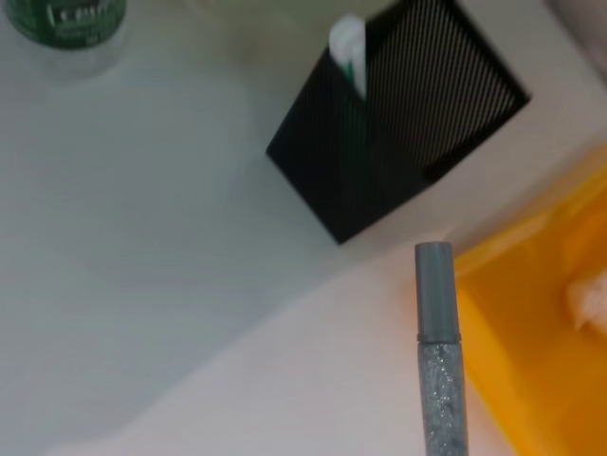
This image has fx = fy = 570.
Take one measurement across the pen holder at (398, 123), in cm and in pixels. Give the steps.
Actual size: about 12.8 cm
Opposite edges: (287, 179), (477, 29)
Size in the image = sqrt((477 - 287)^2 + (179 - 29)^2) = 242 px
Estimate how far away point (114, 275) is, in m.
0.295
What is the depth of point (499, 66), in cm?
26.2
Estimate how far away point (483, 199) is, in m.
0.372
